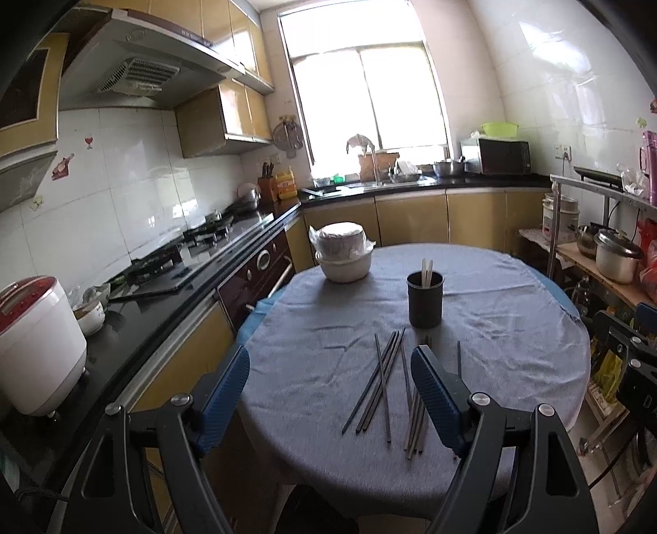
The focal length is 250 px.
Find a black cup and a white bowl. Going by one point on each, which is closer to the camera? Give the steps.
Black cup: at (425, 303), depth ~ 48.0 cm
White bowl: at (345, 271), depth ~ 73.8 cm
Compare the depths: 48.0 < 73.8
Answer: black cup
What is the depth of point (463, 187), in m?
1.24
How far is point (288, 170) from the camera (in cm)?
181.3
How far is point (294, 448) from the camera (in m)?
0.32
